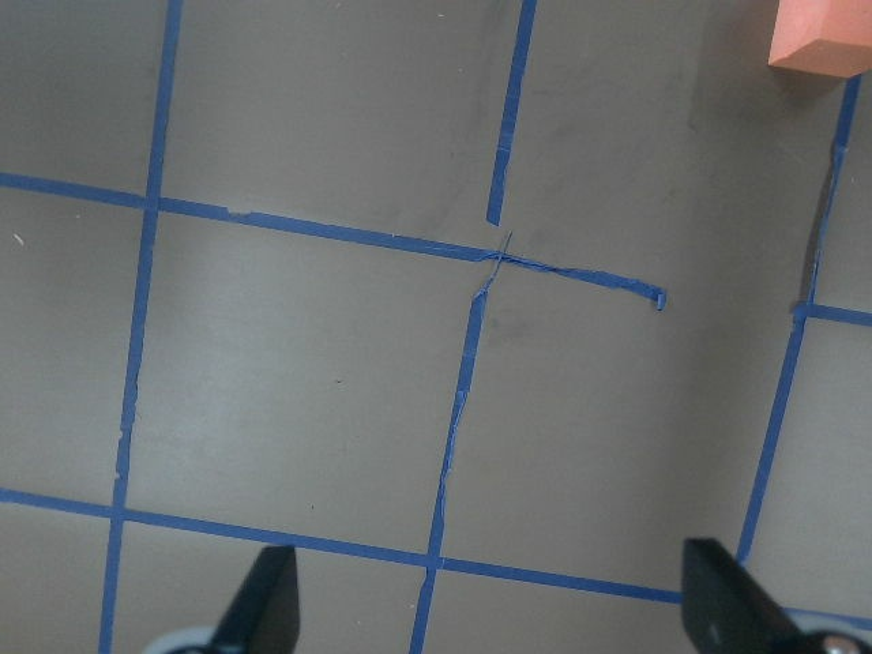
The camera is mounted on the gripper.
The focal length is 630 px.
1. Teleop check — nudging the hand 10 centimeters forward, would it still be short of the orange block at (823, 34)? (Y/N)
Y
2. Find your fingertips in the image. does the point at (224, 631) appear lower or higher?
lower
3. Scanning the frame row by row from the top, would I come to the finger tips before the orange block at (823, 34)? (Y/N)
N
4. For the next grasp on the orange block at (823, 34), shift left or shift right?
right
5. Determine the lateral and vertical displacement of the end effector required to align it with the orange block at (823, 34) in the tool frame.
right: 22.1 centimeters, up: 21.3 centimeters
